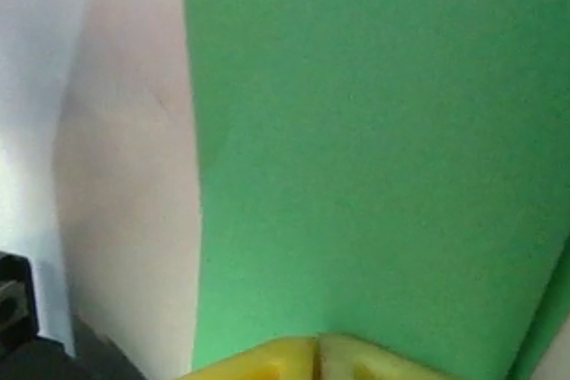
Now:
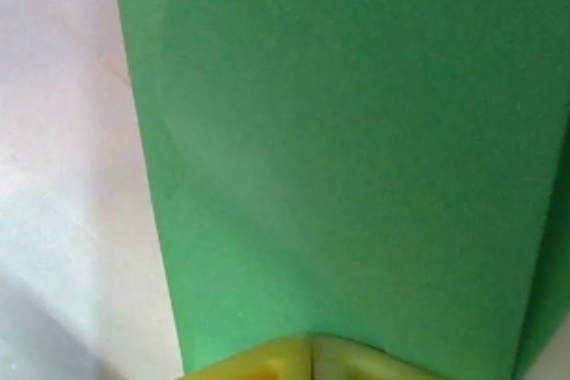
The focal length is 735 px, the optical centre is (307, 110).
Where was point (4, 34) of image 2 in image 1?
[60, 51]
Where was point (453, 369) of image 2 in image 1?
moved
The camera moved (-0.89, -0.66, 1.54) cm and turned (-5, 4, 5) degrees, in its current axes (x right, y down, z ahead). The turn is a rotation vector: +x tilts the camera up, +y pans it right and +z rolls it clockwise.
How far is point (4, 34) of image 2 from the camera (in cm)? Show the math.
In image 1: (60, 51)
Lens distortion: small
With the camera's turn undone = (60, 51) rotated by (5, -4, -5) degrees = (-9, 8)
Parallax in y = 8 - 34 = -26 px
Pixels from centre = 8 - 110 = -102 px
Depth = (focal length * move down - pixels from centre * move ahead) / parallax = (735 * (-0.66) - (-102) * 1.54) / (-26) = (-485.1 - (-157.08)) / (-26) = -328.02 / (-26) = 12.6 cm
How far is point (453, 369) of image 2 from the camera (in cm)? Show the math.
In image 1: it moved, so can't triangulate
Estimated depth ≈ 7.7 cm
